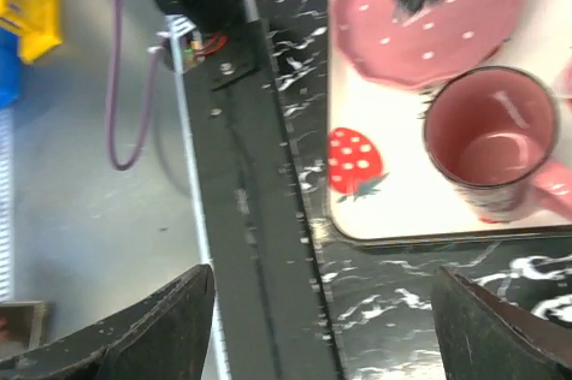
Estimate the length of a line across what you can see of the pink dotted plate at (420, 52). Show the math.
Actual span ≈ 18.5 cm
Edge pixels: (333, 25), (518, 19)
Apparent span = √((518 - 333)² + (25 - 19)²) = 185 px
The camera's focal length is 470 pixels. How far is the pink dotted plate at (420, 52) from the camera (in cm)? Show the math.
Distance = focal length · actual span / apparent span = 470 · 18.5 / 185 = 47.0 cm
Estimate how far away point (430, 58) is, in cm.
45.8
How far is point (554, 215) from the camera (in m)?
0.382
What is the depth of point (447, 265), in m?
0.422
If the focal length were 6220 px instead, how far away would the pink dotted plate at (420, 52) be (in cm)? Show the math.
Distance = focal length · actual span / apparent span = 6220 · 18.5 / 185 = 622.0 cm
